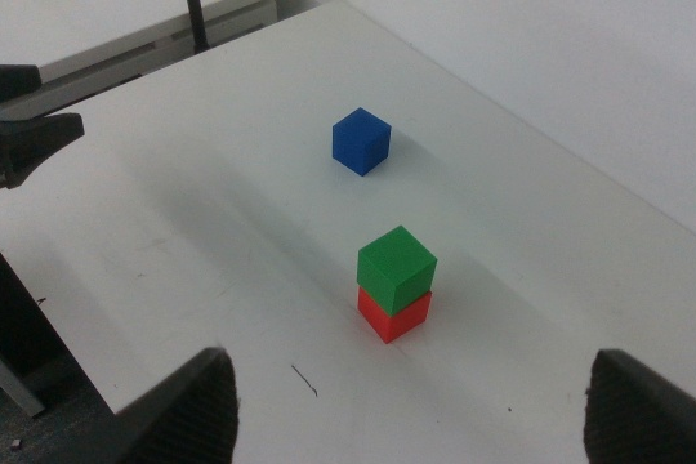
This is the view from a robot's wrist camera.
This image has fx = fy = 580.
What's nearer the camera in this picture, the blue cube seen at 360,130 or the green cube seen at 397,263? the green cube
